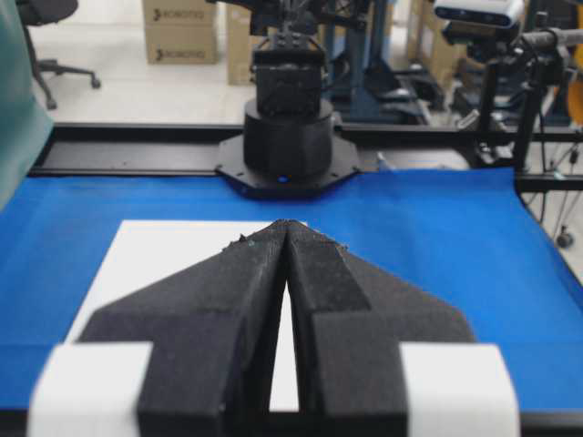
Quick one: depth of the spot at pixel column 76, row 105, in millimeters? 3424 millimeters.
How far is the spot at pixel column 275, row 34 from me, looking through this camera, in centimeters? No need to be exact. 70 centimeters.
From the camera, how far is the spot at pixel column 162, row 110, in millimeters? 3376 millimeters.
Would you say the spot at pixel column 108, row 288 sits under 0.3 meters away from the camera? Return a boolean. True
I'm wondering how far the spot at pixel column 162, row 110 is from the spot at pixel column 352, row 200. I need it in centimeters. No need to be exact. 280 centimeters.
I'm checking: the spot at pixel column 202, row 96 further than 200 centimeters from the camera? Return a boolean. True
